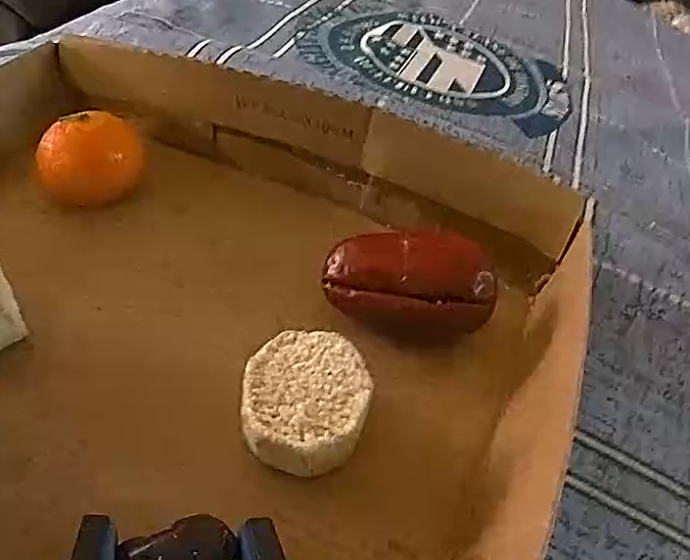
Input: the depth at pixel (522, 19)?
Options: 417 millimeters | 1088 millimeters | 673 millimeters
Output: 417 millimeters
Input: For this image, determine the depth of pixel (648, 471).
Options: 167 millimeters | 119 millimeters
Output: 167 millimeters
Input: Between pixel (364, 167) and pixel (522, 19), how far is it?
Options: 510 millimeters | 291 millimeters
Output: 291 millimeters
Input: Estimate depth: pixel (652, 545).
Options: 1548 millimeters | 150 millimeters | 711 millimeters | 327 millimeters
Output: 150 millimeters
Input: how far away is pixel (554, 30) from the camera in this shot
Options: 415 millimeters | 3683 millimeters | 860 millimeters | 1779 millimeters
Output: 415 millimeters
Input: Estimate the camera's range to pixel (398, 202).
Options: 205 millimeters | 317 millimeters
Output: 205 millimeters
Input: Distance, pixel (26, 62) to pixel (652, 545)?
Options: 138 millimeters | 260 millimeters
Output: 260 millimeters
